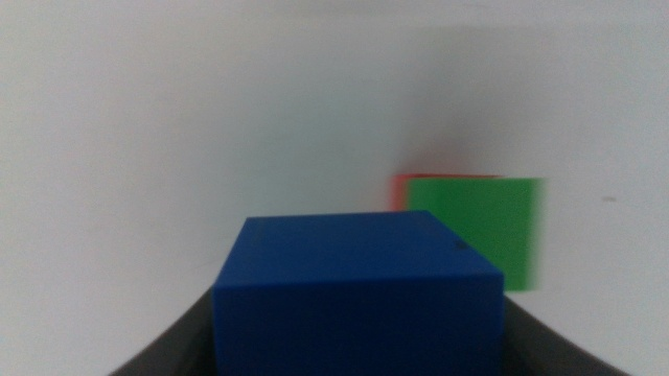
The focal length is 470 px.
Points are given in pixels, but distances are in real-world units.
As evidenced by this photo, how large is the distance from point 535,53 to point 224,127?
20.2 cm

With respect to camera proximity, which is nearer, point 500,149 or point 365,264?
point 365,264

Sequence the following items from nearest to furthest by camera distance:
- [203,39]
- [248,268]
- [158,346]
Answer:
1. [158,346]
2. [248,268]
3. [203,39]

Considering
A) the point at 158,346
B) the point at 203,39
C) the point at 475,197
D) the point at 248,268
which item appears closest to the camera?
the point at 158,346

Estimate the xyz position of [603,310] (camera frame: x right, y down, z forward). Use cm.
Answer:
(17.1, 7.8, 30.8)

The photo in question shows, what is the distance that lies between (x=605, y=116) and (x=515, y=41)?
0.075 m

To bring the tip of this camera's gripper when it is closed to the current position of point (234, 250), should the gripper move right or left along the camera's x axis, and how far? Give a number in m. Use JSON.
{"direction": "left", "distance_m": 0.033}

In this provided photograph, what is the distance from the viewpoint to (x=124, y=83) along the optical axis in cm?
29.0

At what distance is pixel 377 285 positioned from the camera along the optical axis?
0.093 meters

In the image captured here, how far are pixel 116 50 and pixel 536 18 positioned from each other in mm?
262

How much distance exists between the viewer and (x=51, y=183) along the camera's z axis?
290 mm

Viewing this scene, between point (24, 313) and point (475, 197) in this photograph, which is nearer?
point (475, 197)

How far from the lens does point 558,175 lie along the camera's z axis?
0.304 metres

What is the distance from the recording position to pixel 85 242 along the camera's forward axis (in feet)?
0.958

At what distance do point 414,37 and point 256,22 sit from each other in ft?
0.323

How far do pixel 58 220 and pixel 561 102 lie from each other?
32.3 centimetres

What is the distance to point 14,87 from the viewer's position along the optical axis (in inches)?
11.30

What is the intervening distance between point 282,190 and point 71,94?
0.460 feet

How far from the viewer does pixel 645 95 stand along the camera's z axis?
1.001 feet

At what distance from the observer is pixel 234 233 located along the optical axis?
29.6 cm

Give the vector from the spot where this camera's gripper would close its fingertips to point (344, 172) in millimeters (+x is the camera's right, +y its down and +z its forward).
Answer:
(-1, -40, 179)

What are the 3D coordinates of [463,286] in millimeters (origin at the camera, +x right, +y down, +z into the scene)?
(27, 21, 103)

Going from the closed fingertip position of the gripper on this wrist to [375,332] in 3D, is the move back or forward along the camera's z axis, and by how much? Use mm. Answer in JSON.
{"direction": "back", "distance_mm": 27}

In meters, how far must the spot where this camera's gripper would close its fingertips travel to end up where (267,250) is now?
0.027

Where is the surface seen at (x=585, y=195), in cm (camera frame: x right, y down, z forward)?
(15.8, 0.3, 30.5)

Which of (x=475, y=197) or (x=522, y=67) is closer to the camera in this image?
(x=475, y=197)

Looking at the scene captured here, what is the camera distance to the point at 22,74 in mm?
287
